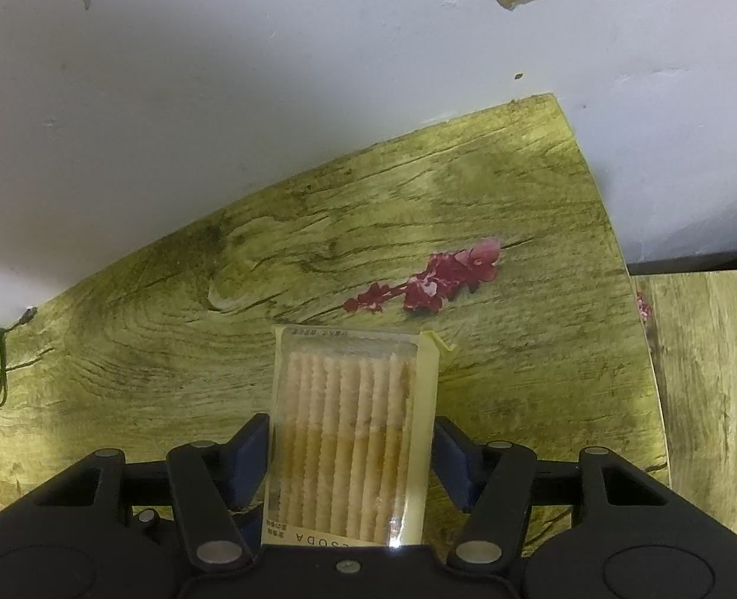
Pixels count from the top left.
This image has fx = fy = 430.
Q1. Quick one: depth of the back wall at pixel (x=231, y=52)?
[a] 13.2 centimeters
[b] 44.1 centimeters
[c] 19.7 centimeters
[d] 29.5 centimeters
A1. a

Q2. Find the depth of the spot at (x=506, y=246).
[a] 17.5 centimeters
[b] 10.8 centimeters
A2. a

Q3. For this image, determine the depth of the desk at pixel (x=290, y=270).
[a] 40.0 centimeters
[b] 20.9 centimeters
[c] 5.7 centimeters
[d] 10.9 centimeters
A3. b

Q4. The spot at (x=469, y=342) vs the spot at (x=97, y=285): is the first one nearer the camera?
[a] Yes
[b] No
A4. a

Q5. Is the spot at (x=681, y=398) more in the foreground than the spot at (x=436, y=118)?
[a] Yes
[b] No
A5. b

